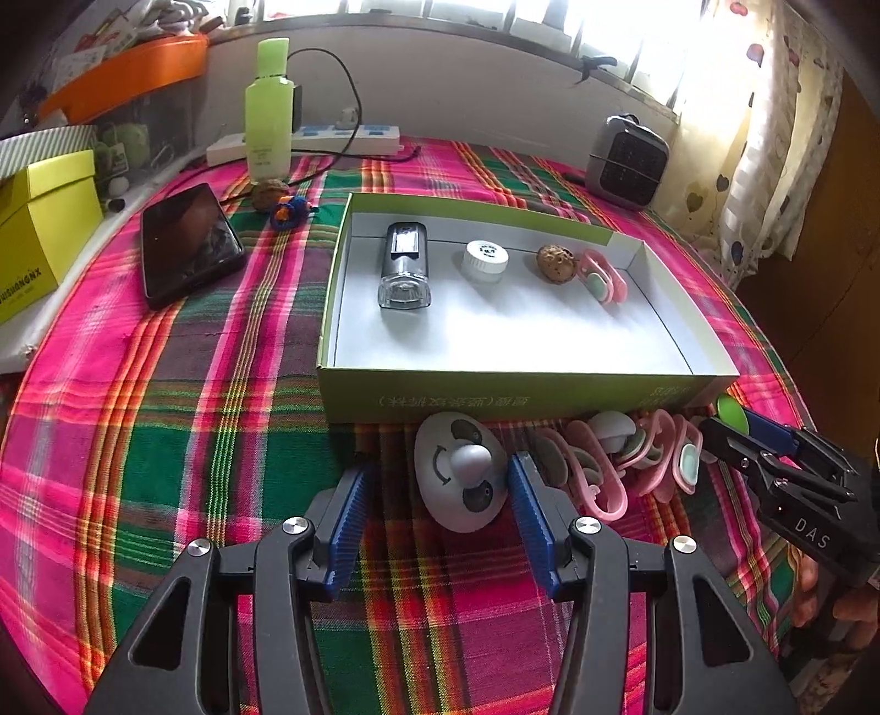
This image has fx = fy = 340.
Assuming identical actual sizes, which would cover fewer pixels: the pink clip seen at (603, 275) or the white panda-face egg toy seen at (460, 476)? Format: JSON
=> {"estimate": "the pink clip"}
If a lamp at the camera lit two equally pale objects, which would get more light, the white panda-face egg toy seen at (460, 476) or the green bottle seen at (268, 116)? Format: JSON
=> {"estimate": "the white panda-face egg toy"}
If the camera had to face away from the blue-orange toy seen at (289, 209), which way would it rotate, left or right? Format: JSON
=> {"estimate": "right"}
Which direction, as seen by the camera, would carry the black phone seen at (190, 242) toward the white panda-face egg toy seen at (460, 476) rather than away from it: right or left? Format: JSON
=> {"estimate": "right"}
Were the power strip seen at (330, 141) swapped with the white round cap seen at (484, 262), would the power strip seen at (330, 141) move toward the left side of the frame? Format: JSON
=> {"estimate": "no"}
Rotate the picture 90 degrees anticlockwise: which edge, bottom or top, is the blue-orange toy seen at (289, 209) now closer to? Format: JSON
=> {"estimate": "bottom"}
